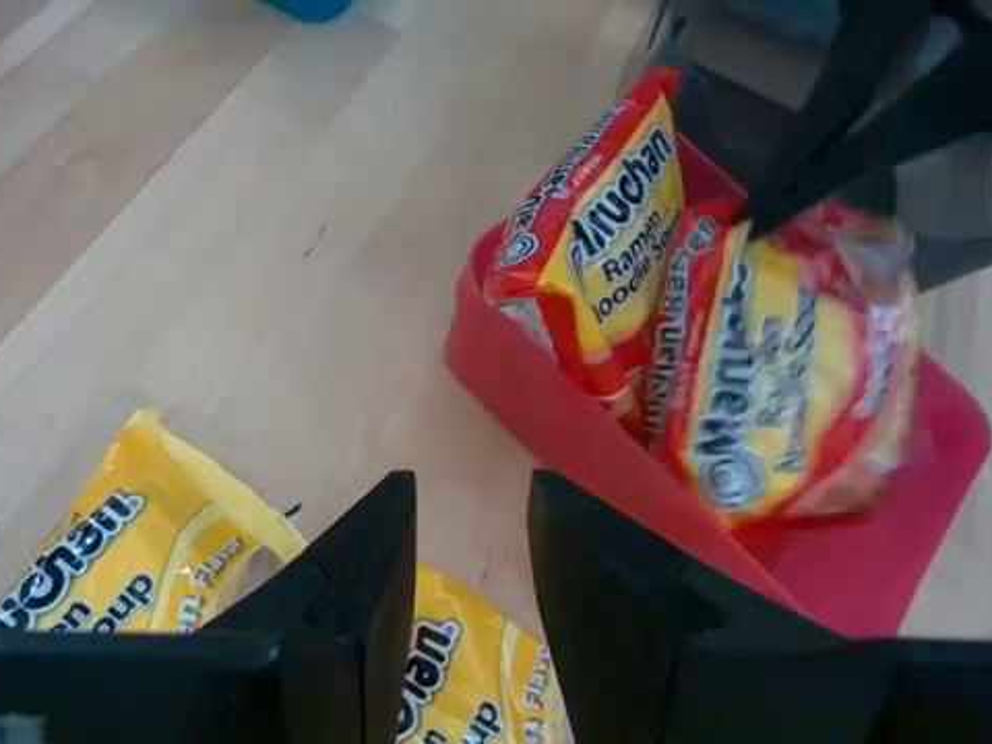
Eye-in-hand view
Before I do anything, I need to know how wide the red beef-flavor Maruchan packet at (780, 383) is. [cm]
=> 8.7cm
